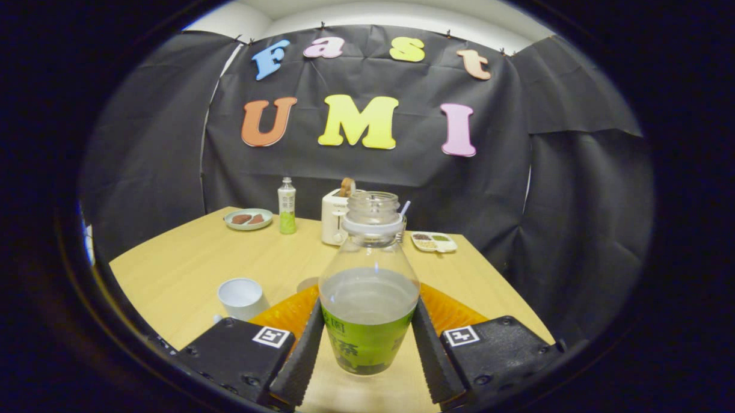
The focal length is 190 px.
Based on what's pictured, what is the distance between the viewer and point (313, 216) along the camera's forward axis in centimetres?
85.2

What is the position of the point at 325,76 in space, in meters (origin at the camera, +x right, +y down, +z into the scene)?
(-0.212, -0.734, 0.726)

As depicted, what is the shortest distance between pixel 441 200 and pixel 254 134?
0.970 metres

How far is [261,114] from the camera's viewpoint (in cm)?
76.8

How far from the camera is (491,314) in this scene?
0.270 m

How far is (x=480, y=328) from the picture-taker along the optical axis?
2.40 inches

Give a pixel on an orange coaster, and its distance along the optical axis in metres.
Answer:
(283,314), 0.089 metres

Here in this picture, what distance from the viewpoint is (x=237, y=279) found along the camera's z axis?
23.6cm

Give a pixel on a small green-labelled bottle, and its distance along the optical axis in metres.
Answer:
[287,207], 0.624 metres

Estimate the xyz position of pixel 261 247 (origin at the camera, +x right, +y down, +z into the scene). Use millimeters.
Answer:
(-322, 142, 512)

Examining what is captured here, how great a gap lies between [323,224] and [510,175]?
0.877 meters

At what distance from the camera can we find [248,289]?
0.763ft

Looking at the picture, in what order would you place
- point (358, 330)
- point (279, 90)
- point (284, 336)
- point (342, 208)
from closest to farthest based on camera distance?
point (284, 336)
point (358, 330)
point (342, 208)
point (279, 90)

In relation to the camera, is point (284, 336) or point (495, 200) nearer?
point (284, 336)

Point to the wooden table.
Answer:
(178,269)

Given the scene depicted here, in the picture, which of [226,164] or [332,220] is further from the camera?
[226,164]

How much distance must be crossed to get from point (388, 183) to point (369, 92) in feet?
1.627

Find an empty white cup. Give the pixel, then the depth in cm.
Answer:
[240,297], 21.7 cm

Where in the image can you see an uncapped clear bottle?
[369,299]

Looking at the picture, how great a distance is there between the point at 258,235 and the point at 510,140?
1200 mm

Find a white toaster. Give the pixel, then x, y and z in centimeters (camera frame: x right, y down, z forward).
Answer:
[334, 223], at (-9.6, 5.8, 55.9)

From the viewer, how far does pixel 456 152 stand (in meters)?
0.764

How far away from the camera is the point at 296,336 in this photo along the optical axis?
0.069 m
